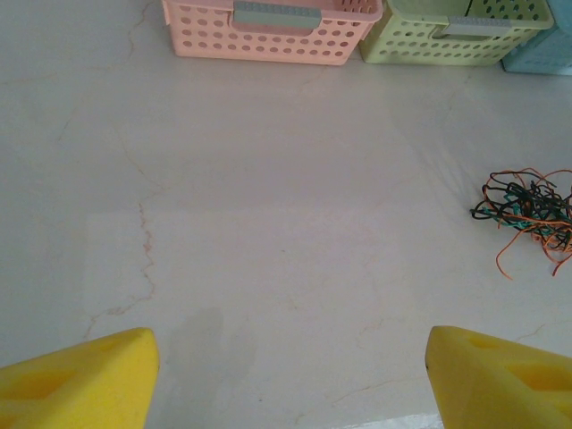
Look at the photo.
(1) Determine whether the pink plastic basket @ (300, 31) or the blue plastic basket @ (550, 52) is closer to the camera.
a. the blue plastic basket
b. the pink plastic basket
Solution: b
